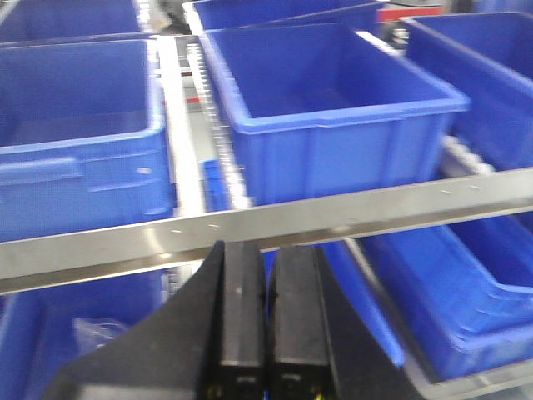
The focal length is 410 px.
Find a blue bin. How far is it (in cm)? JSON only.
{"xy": [331, 116], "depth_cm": 57.7}
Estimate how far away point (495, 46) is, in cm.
103.7
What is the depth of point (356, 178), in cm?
65.5
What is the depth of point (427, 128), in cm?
64.1
